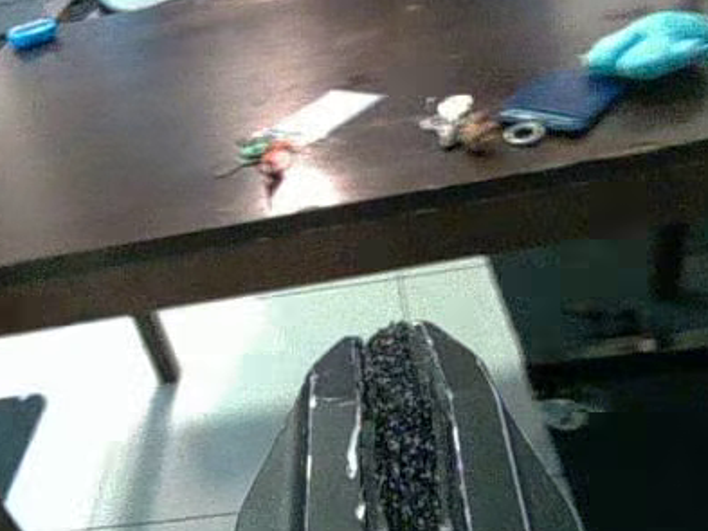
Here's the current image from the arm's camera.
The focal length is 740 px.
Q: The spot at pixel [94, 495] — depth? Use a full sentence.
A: The camera is separated from the spot at pixel [94, 495] by 47.2 in.
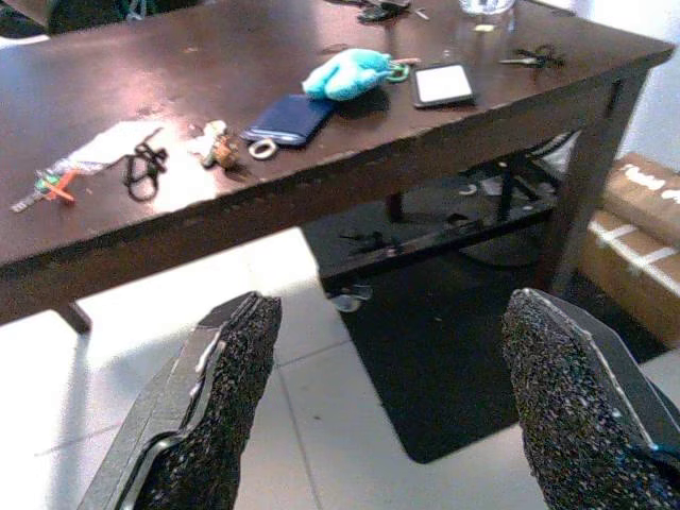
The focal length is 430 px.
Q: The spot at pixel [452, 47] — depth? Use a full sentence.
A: The camera is separated from the spot at pixel [452, 47] by 22.7 in.
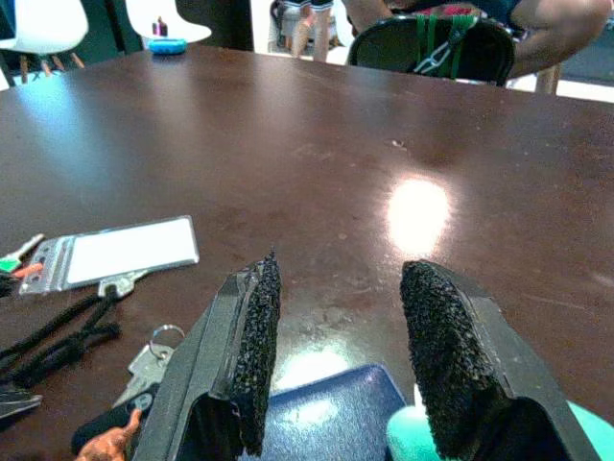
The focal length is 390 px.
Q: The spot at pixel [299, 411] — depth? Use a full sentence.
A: The camera is separated from the spot at pixel [299, 411] by 6.6 in.
